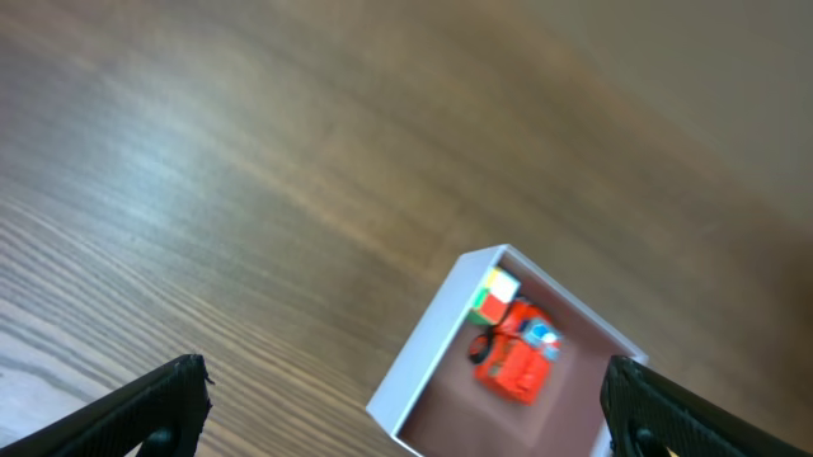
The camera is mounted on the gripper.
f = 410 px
Input: Can you tell me the distance from the gripper's fingers to the red toy vehicle in centimeters?
Output: 32.3 cm
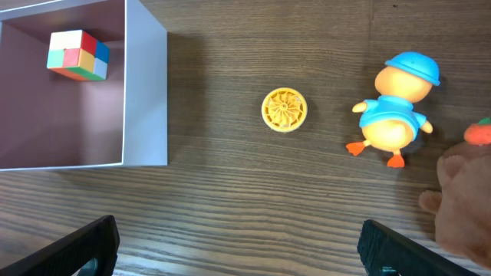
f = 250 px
Input: Can you tell me the distance from the gripper's fingers to the duck in centimeters?
Output: 21.1 cm
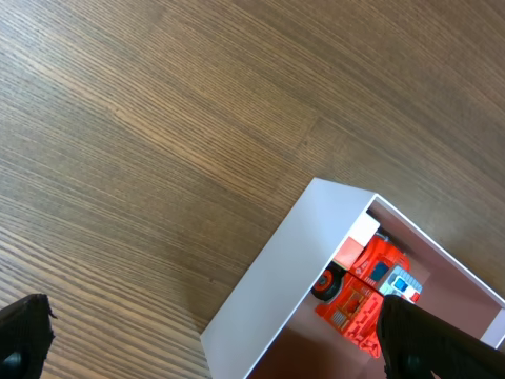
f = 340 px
Input: Can you tell me the distance from the gripper's fingers to the red toy vehicle in centimeters?
Output: 24.4 cm
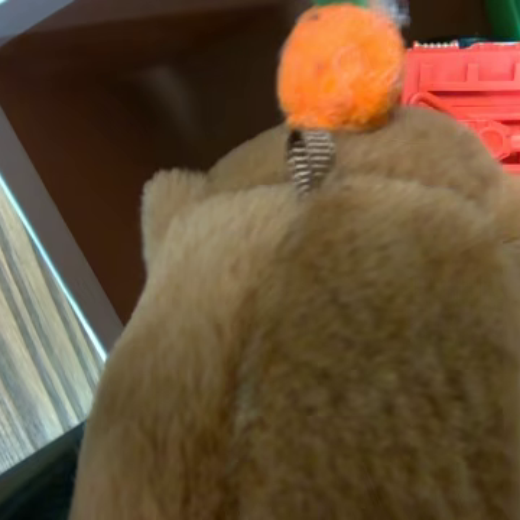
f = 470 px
Input: Can you tell me the distance from the gripper's fingers to the orange ball in centimeters?
Output: 6.5 cm
